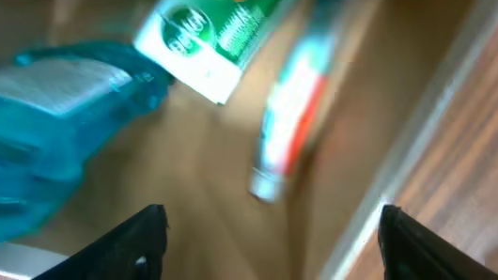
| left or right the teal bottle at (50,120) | Left. |
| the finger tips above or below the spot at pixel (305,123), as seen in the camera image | Below. |
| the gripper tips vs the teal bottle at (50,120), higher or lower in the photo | Lower. |
